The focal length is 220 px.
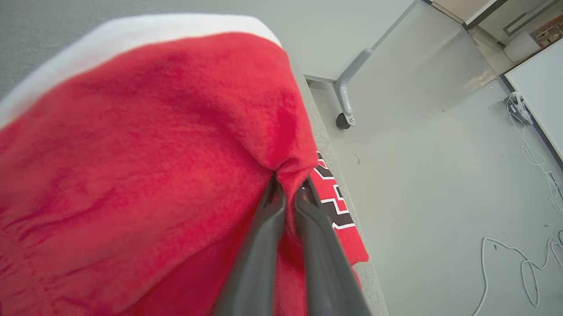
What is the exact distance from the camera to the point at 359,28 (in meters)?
0.696

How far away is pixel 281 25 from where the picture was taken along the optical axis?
24.15 inches

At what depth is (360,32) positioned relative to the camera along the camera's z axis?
71.5 centimetres

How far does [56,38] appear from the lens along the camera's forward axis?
0.556 ft

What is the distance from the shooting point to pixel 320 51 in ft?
2.462

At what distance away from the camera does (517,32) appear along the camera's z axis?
292.2 centimetres

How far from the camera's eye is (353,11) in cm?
62.7
